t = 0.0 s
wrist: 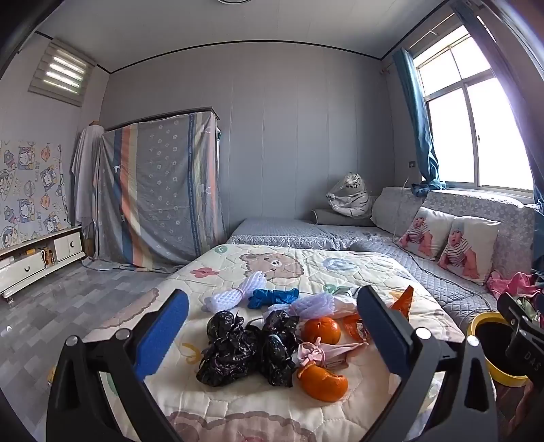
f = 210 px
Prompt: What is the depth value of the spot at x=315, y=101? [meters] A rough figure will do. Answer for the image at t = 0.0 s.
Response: 2.3 m

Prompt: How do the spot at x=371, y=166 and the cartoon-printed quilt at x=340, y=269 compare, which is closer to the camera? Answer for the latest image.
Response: the cartoon-printed quilt at x=340, y=269

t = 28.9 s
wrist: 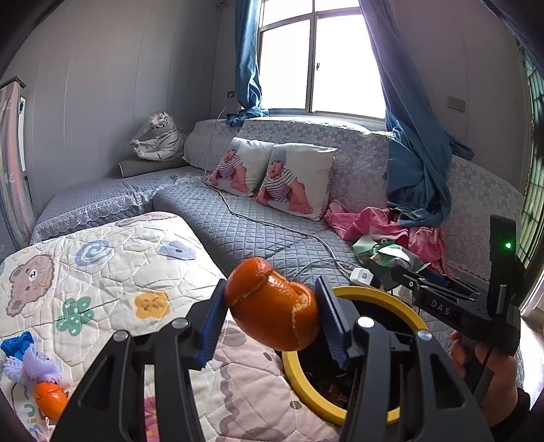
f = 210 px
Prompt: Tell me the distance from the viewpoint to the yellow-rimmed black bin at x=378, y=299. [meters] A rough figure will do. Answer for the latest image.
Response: 0.4 m

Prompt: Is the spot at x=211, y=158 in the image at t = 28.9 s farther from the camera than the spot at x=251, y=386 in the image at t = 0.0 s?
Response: yes

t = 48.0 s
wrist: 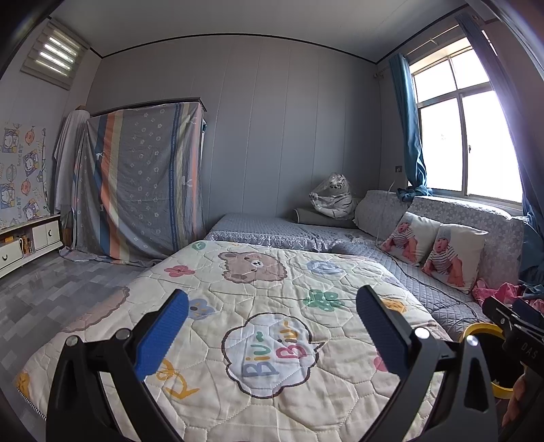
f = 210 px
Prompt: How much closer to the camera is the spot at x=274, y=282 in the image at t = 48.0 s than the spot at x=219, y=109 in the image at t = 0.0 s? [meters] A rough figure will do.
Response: 1.7 m

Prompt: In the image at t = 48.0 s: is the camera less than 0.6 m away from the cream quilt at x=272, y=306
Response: yes

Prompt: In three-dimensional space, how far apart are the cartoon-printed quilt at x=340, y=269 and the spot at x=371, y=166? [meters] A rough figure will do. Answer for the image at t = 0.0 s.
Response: 2.3 m

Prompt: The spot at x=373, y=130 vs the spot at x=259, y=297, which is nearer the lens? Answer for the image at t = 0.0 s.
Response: the spot at x=259, y=297

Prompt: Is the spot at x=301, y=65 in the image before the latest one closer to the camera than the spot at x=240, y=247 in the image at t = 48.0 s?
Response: no

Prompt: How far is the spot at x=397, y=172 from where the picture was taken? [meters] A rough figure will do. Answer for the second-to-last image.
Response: 0.7 m

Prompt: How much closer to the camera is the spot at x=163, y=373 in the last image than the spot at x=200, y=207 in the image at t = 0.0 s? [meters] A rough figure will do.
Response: 1.8 m

